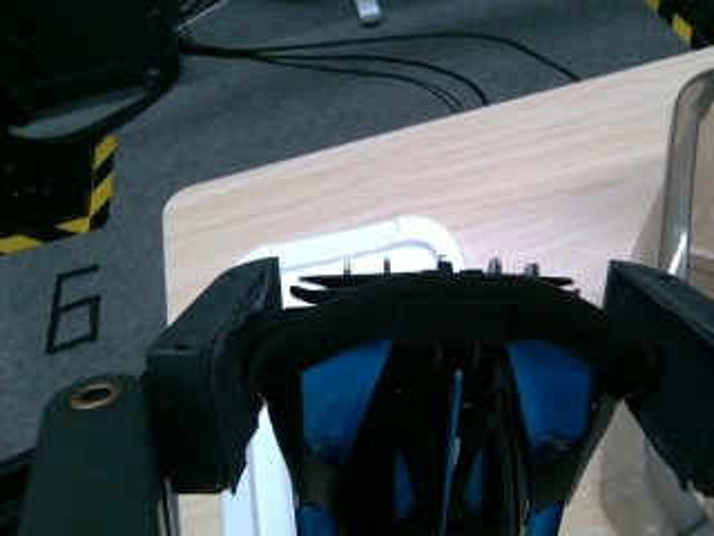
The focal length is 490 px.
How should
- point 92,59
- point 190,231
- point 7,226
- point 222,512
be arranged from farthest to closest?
point 92,59 > point 7,226 > point 190,231 > point 222,512

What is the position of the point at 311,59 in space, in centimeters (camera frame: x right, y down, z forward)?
(-13.9, -65.1, 152.7)

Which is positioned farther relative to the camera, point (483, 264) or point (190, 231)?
point (190, 231)

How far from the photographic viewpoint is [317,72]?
58.49 inches

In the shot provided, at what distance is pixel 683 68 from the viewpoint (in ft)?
1.36

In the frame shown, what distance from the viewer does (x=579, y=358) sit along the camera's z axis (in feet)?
0.24

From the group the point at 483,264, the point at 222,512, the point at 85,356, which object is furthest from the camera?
the point at 85,356

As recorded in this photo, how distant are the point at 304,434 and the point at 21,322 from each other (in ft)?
4.28

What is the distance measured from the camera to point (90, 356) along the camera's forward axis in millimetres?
1074

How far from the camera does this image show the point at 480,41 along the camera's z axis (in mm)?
1456

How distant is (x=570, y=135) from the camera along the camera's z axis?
388 mm

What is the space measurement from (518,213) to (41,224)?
1.31 m

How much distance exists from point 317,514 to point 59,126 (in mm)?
1735

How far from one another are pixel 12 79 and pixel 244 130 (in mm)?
658

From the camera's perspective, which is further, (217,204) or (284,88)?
(284,88)

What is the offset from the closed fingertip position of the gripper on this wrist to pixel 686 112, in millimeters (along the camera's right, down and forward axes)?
(138, -82, 106)

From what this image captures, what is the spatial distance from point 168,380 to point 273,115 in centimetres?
142.9

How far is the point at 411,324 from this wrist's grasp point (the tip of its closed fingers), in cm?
4.3

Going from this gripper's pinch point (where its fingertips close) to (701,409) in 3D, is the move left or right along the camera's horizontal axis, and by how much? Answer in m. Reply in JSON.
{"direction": "right", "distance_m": 0.030}

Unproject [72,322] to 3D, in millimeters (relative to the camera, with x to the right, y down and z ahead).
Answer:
(-625, 121, 1128)

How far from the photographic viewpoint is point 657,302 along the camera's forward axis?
7.6cm

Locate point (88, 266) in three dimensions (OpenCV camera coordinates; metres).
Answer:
(-0.633, -0.002, 1.207)

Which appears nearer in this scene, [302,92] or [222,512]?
[222,512]

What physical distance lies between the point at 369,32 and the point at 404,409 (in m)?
1.68

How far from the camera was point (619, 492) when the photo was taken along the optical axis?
0.25 metres

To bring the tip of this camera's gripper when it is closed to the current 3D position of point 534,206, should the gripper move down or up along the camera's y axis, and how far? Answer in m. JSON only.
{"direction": "up", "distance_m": 0.054}

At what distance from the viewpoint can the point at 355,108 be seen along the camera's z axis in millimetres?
1373
